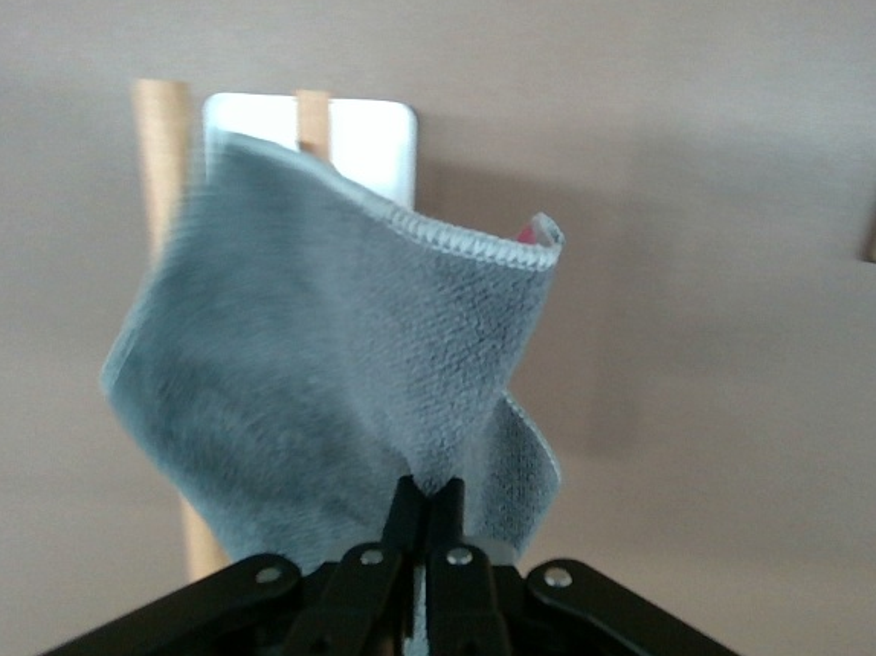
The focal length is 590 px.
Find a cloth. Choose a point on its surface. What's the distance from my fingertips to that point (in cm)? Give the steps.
Where the fingertips would meet: at (430, 533), depth ≈ 16.4 cm
Cloth: at (318, 348), depth ≈ 17.6 cm
Ahead = object depth - fingertip depth = 17.6 - 16.4 = 1.2 cm
Right of the fingertips ≈ -3.4 cm
Down from the fingertips ≈ -5.1 cm
Distance = √(ahead² + right² + down²) = √(1.2² + (-3.4)² + (-5.1)²) = 6.2 cm
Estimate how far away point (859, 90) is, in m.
0.306
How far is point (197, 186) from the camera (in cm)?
16.9
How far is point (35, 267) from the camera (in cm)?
33.6
